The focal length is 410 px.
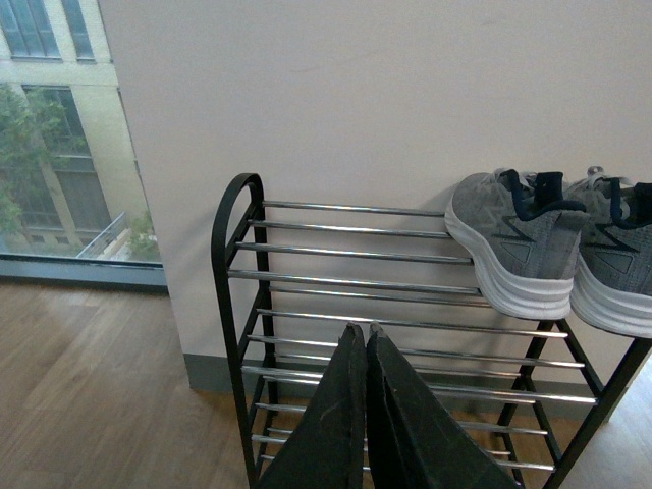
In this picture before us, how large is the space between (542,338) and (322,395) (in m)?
0.689

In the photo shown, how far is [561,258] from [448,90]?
0.263 m

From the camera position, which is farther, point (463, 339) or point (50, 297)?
point (50, 297)

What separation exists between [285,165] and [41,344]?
2.938ft

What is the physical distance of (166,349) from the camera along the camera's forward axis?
1010 mm

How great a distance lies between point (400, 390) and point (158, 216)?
0.628 m

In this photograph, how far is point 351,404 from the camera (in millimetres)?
72

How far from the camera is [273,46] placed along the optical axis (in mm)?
483

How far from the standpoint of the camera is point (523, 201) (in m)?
0.371

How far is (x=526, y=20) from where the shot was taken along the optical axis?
17.58 inches

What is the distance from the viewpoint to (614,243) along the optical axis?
333mm

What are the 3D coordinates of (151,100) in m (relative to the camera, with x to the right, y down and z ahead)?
(-0.231, -0.198, 0.534)

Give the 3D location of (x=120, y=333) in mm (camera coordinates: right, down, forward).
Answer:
(-537, 218, 1059)

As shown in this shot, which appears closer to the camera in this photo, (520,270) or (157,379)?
(520,270)

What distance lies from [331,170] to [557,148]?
29.2cm

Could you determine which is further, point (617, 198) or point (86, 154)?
point (86, 154)

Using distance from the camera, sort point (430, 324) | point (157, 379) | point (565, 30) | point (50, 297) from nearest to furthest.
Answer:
point (565, 30), point (430, 324), point (157, 379), point (50, 297)

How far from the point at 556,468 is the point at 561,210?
459 mm

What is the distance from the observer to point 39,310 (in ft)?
3.753

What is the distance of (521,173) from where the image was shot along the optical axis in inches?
16.75

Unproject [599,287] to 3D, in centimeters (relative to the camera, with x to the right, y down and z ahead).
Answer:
(23.0, 3.1, 33.9)

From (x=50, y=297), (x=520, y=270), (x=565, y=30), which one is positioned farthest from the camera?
(x=50, y=297)

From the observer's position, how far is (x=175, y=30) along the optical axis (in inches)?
19.04
